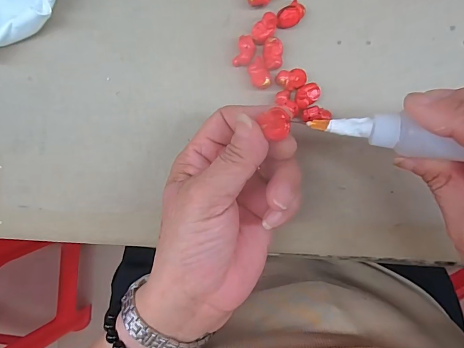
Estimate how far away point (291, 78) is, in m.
0.24
